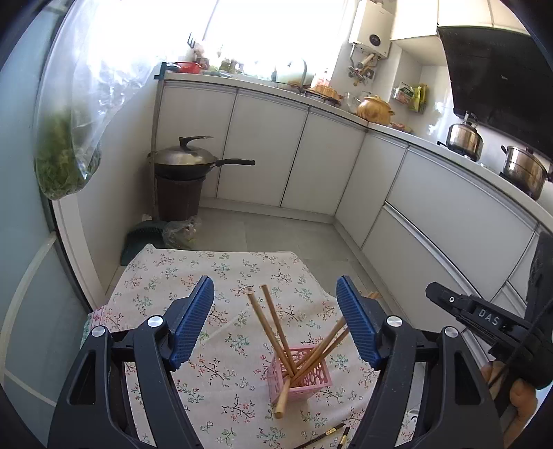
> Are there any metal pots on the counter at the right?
Yes, there are.
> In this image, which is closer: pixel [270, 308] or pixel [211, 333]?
Pixel [270, 308]
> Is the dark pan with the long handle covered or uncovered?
It is covered with a lid.
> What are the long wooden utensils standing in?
A pink openwork basket
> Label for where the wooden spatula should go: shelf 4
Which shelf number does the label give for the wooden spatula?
The label gives shelf 4.
